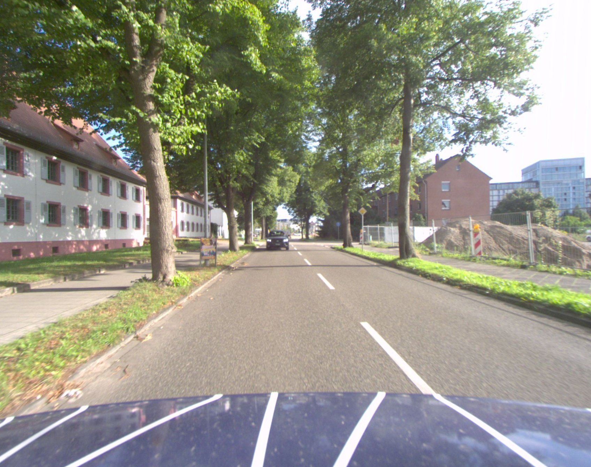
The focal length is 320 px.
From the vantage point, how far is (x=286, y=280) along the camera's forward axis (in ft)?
33.7

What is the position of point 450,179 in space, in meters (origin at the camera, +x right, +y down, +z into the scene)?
(22.77, -8.05, 48.64)

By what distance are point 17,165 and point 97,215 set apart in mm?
8131

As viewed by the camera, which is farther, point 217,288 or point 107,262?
point 107,262

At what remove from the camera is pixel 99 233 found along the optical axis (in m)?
25.7

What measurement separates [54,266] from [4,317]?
731cm

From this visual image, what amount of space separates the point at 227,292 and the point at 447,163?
4836 cm

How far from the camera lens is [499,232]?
27.5 m

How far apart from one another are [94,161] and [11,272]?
16.8m

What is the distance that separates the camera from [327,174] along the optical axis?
90.7ft

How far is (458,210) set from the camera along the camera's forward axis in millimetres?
48772

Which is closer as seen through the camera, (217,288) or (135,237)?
(217,288)

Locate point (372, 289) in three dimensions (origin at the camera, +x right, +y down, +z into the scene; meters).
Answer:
(2.10, 1.54, 8.93)

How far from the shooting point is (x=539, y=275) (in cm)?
1063

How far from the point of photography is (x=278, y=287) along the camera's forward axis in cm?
932

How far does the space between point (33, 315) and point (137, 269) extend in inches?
277

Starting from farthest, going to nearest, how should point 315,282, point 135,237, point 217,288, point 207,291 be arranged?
1. point 135,237
2. point 315,282
3. point 217,288
4. point 207,291

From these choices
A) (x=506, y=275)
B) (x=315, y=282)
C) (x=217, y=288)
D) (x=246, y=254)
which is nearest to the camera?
(x=217, y=288)

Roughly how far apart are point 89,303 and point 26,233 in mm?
16313

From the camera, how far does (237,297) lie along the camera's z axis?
790 centimetres

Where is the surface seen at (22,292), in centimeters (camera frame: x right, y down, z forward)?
(-674, 145, 735)

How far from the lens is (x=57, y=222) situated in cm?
2081

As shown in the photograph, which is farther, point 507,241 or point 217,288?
point 507,241
